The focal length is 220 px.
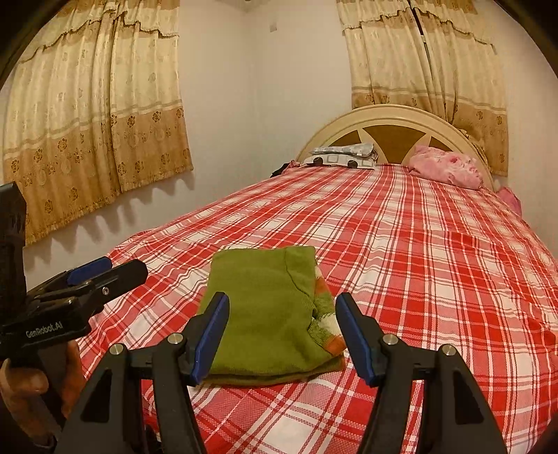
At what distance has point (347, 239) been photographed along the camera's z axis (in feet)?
1.758

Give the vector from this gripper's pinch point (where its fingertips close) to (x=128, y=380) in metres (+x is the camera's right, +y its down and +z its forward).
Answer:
(-0.060, 0.017, -0.076)

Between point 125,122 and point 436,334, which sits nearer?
point 436,334

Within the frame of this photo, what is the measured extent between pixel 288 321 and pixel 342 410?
135mm

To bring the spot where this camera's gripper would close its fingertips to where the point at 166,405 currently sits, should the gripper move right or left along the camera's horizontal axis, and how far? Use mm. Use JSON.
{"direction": "left", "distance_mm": 37}

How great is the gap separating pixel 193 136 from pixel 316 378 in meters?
1.853

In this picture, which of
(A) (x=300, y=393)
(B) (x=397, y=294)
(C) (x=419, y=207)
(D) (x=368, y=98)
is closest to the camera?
(A) (x=300, y=393)

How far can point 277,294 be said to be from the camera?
0.306m

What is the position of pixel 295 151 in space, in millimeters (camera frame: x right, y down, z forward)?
(143, -916, 2073)

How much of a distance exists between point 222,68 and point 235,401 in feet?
7.772

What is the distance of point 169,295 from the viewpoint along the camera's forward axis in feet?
1.271

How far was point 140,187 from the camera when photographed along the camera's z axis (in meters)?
1.259

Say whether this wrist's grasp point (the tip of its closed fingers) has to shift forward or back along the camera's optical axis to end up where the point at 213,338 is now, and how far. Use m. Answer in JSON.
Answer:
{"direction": "back", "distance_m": 0.040}

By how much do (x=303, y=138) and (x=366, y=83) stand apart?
0.855 m

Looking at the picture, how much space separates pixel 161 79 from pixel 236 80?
92.6 cm

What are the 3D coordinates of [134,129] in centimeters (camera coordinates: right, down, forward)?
(-99.4, -74.9, 104.7)

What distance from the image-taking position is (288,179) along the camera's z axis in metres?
1.231

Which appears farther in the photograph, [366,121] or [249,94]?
[249,94]

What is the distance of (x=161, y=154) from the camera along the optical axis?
1.297 m

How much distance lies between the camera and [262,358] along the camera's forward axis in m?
0.225

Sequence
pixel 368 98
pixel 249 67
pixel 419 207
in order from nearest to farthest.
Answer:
pixel 419 207 → pixel 368 98 → pixel 249 67

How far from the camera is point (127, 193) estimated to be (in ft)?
3.862

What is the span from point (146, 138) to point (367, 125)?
1751 millimetres

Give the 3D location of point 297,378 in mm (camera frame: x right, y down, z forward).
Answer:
(20, 168, 222)

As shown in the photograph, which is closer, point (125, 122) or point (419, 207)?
point (419, 207)

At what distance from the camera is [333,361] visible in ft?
0.722

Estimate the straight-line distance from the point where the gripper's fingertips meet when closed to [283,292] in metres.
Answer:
0.186
